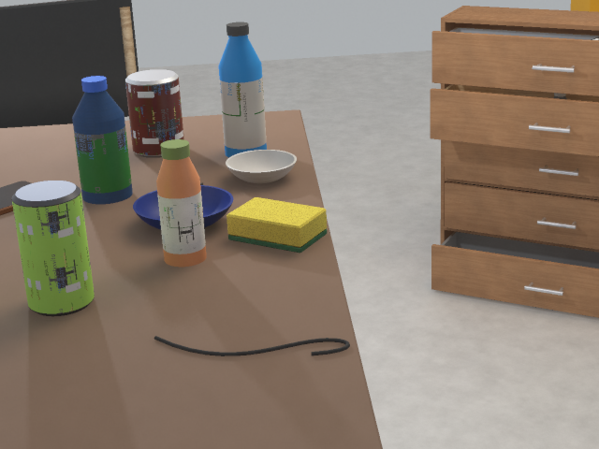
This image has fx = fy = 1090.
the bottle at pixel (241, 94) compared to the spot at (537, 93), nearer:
bottle at pixel (241, 94)
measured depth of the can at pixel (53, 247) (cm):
105
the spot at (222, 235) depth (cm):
126
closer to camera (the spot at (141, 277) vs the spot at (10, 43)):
spot at (141, 277)
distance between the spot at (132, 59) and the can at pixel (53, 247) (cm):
197
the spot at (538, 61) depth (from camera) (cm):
271
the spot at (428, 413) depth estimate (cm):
250
